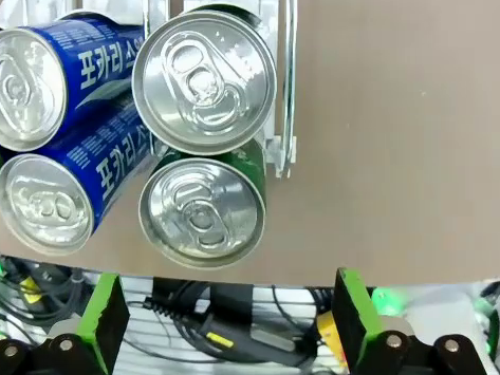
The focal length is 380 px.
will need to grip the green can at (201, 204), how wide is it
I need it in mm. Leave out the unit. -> 51
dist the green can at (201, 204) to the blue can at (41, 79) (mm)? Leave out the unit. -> 81
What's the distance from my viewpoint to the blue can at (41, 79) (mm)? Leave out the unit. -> 136
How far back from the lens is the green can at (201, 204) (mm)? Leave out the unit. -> 148
